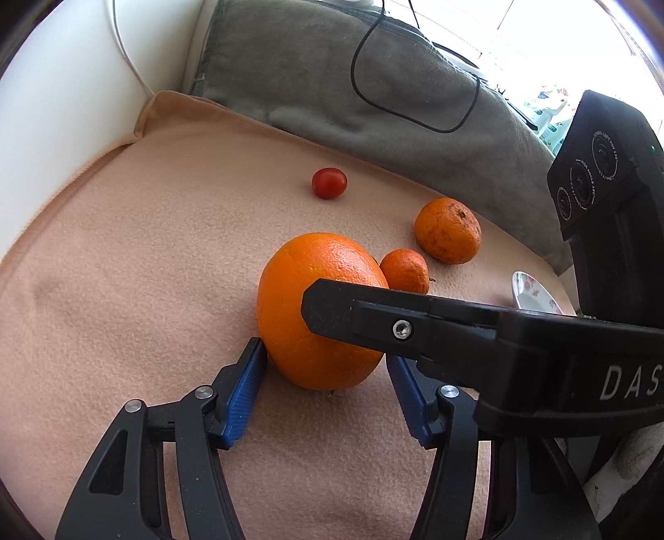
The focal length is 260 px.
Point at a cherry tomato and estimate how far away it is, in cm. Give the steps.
Pixel: (328, 182)
Edge pixels: (311, 183), (347, 183)
Size in the image = 347 - 311 = 36 px
Real size ~ 3.4 cm
Distance = focal length * real size / size in the image = 260 * 3.4 / 36 = 24.6 cm
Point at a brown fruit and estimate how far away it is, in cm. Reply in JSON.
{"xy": [448, 231], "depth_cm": 21.2}
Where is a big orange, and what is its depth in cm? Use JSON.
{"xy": [316, 362], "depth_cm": 9.5}
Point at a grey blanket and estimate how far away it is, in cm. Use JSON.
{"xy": [275, 60], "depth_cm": 21.5}
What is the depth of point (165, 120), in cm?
20.7
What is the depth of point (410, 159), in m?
0.284
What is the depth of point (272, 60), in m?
0.215
